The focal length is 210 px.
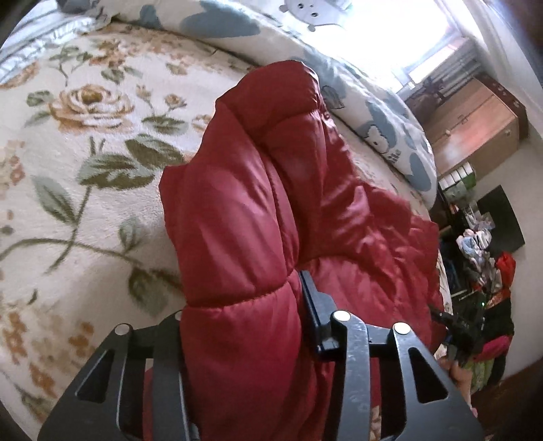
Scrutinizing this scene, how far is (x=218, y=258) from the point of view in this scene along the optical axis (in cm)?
7.5

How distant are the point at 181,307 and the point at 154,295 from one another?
0.026 meters

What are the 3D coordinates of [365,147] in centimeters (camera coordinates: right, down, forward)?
(37.5, -27.0, 65.5)

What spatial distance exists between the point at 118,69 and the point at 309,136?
368 millimetres

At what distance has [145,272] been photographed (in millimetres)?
160

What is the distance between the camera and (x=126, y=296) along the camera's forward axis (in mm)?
141

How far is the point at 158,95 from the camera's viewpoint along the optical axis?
0.825 feet

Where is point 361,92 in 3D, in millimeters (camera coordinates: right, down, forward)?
(360, -466, 587)

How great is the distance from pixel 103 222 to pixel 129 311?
8.3 centimetres

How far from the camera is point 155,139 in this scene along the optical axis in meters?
0.218

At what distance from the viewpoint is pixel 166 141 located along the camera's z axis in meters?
0.227

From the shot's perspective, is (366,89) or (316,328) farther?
(366,89)

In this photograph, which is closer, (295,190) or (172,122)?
(295,190)

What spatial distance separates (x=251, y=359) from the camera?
0.064 m

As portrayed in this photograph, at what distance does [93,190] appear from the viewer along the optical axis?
155 mm

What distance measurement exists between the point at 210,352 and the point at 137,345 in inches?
1.23

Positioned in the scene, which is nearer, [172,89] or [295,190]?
[295,190]
